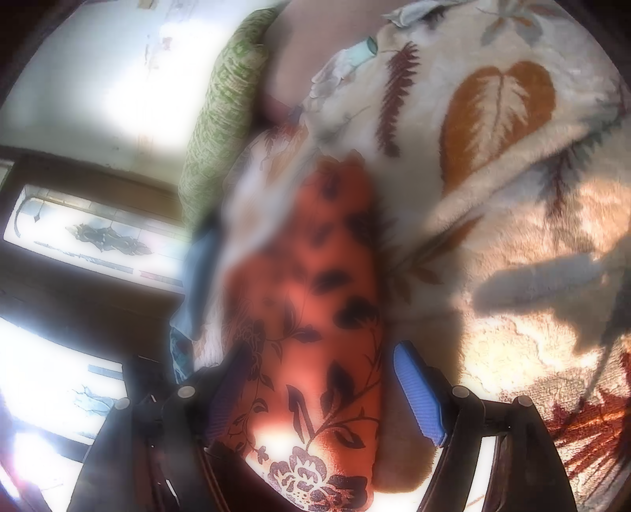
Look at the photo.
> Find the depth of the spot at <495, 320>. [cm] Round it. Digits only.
11
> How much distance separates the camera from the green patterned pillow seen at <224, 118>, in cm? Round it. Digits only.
47
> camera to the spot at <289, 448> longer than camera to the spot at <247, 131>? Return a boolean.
false
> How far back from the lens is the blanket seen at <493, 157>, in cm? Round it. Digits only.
12
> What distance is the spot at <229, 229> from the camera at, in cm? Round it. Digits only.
63
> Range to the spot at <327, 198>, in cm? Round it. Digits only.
18
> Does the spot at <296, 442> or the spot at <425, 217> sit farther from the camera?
spot at <425, 217>
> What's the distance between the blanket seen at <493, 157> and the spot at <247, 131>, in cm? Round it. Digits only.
60
